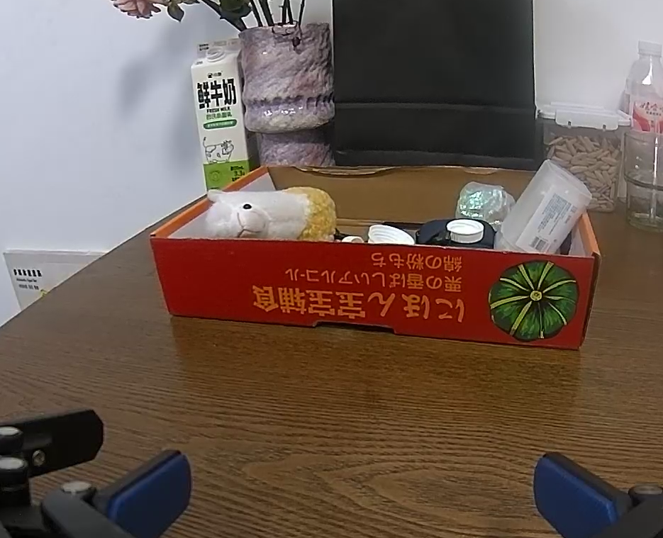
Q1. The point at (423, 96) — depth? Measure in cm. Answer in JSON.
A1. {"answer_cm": 62.4}

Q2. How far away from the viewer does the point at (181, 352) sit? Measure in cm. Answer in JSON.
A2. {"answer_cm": 37.7}

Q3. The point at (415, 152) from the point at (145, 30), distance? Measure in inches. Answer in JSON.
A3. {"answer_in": 21.9}

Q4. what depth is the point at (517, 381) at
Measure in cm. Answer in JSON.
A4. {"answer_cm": 30.9}

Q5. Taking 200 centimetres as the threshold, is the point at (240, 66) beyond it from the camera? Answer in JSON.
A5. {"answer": false}

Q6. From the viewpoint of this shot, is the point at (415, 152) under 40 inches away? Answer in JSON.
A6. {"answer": true}

